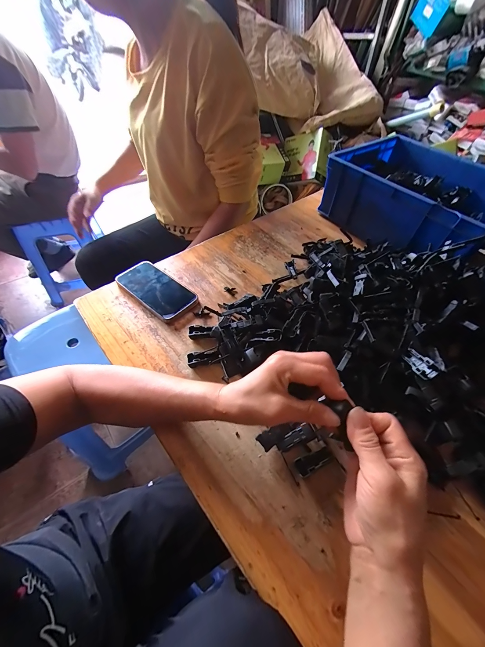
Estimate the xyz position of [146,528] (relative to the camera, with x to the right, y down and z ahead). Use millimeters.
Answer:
(-137, 291, 368)

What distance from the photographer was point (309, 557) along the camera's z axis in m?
0.25

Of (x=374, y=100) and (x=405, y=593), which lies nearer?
(x=405, y=593)

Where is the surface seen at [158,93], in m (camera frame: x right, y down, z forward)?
(-0.177, -0.483, 0.542)

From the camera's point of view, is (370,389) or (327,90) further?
(327,90)

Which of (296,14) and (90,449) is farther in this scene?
(296,14)

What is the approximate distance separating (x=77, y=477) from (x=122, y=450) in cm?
23.5

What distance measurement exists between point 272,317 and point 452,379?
0.24 m

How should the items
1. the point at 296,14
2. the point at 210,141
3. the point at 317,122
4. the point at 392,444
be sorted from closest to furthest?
the point at 392,444 < the point at 210,141 < the point at 317,122 < the point at 296,14

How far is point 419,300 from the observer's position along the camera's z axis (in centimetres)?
36.8

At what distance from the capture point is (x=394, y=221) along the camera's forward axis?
0.51m

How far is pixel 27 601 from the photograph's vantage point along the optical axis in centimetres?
19.0

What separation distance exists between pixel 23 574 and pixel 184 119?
71.5 centimetres

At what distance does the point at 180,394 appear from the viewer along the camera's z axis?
0.889ft

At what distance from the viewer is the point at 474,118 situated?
4.197 feet

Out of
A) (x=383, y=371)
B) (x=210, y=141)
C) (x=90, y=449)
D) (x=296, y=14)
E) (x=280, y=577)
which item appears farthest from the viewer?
(x=296, y=14)

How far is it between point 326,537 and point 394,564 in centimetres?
10.3

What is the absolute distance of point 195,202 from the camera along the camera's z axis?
0.69m

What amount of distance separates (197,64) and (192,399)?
0.60 metres

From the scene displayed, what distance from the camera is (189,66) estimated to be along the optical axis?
484mm

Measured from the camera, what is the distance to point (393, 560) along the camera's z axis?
0.584ft

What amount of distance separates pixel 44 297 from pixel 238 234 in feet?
4.11

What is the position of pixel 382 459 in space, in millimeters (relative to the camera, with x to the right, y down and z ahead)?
(110, 107, 202)
